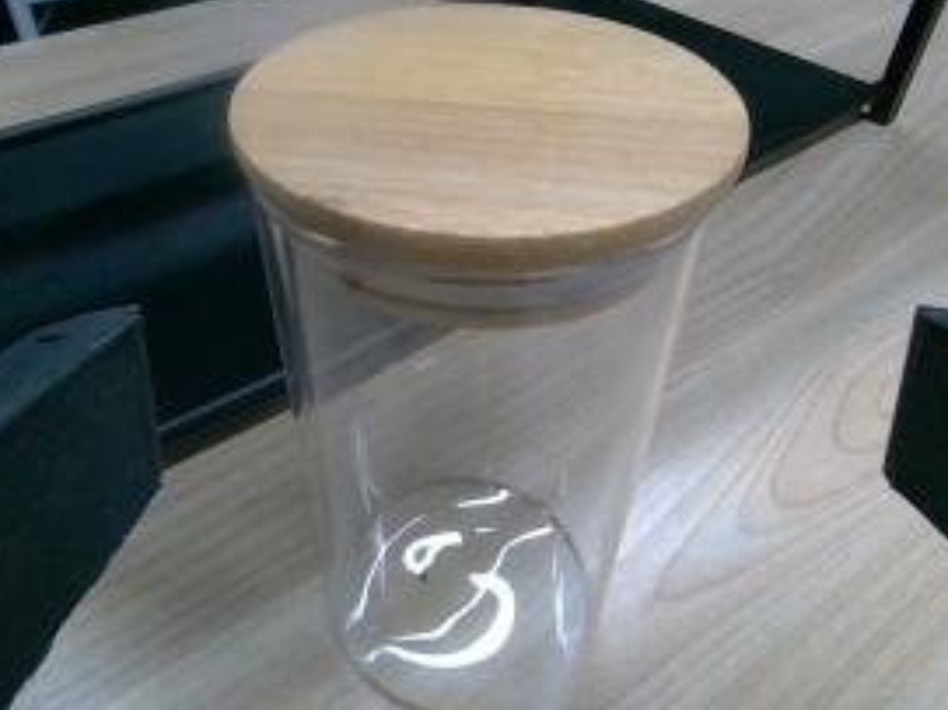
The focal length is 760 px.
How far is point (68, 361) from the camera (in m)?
0.074
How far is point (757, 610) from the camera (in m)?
0.177
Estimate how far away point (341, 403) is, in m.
0.105
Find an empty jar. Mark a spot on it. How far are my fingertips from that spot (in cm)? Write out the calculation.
Where the fingertips would meet: pixel (509, 341), depth ≈ 11.4 cm
Empty jar: pixel (491, 449), depth ≈ 10.2 cm
Forward = object depth − fingertip depth = 10.2 − 11.4 = -1.2 cm
Right of the fingertips ≈ -0.3 cm
Down from the fingertips ≈ 1.4 cm
Total distance = √(forward² + right² + down²) = √((-1.2)² + (-0.3)² + 1.4²) = 1.9 cm
